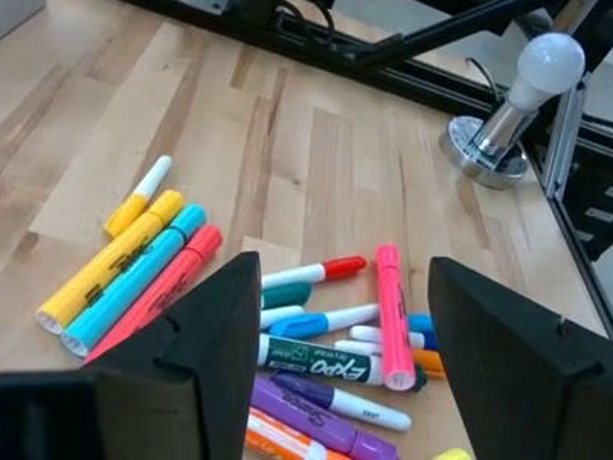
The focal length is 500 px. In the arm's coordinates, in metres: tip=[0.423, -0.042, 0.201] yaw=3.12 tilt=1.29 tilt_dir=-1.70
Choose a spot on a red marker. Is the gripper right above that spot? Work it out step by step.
Red marker: at (177, 276)
Spot straight below the gripper: below the image
Error right in the image: about -0.035 m
Error up in the image: about 0.127 m
Image right, in the arm's axes = (cos(yaw), sin(yaw)) = (cos(3.12), sin(3.12)) = (-1.000, 0.022)
Image up, in the arm's axes = (-sin(yaw), cos(yaw)) = (-0.022, -1.000)
Move = error right * image right + error up * image up = -0.035 * (-1.000, 0.022) + 0.127 * (-0.022, -1.000) = (0.032, -0.128) m
New position = tip + move = (0.423, -0.042) + (0.032, -0.128) = (0.455, -0.170) m
Length of the move = sqrt(0.032^2 + (-0.128)^2) = 0.132 m
Lined up (within 0.02 m)? 0.132 >= 0.02, so no
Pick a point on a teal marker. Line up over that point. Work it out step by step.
Teal marker: at (99, 316)
Spot straight below the gripper: below the image
Error right in the image: about -0.068 m
Error up in the image: about 0.091 m
Image right, in the arm's axes = (cos(yaw), sin(yaw)) = (cos(3.12), sin(3.12)) = (-1.000, 0.022)
Image up, in the arm's axes = (-sin(yaw), cos(yaw)) = (-0.022, -1.000)
Move = error right * image right + error up * image up = -0.068 * (-1.000, 0.022) + 0.091 * (-0.022, -1.000) = (0.066, -0.092) m
New position = tip + move = (0.423, -0.042) + (0.066, -0.092) = (0.489, -0.134) m
Length of the move = sqrt(0.066^2 + (-0.092)^2) = 0.113 m
Lined up before moving (within 0.02 m)? 0.113 >= 0.02, so no
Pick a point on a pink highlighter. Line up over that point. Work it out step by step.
Pink highlighter: at (398, 355)
Spot straight below the gripper: below the image
Error right in the image: about 0.100 m
Error up in the image: about 0.096 m
Image right, in the arm's axes = (cos(yaw), sin(yaw)) = (cos(3.12), sin(3.12)) = (-1.000, 0.022)
Image up, in the arm's axes = (-sin(yaw), cos(yaw)) = (-0.022, -1.000)
Move = error right * image right + error up * image up = 0.100 * (-1.000, 0.022) + 0.096 * (-0.022, -1.000) = (-0.102, -0.094) m
New position = tip + move = (0.423, -0.042) + (-0.102, -0.094) = (0.321, -0.136) m
Length of the move = sqrt((-0.102)^2 + (-0.094)^2) = 0.139 m
Lined up before moving (within 0.02 m)? 0.139 >= 0.02, so no
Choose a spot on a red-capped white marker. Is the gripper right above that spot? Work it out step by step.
Red-capped white marker: at (337, 268)
Spot straight below the gripper: below the image
Error right in the image: about 0.070 m
Error up in the image: about 0.170 m
Image right, in the arm's axes = (cos(yaw), sin(yaw)) = (cos(3.12), sin(3.12)) = (-1.000, 0.022)
Image up, in the arm's axes = (-sin(yaw), cos(yaw)) = (-0.022, -1.000)
Move = error right * image right + error up * image up = 0.070 * (-1.000, 0.022) + 0.170 * (-0.022, -1.000) = (-0.074, -0.168) m
New position = tip + move = (0.423, -0.042) + (-0.074, -0.168) = (0.349, -0.210) m
Length of the move = sqrt((-0.074)^2 + (-0.168)^2) = 0.184 m
Lined up (within 0.02 m)? 0.184 >= 0.02, so no
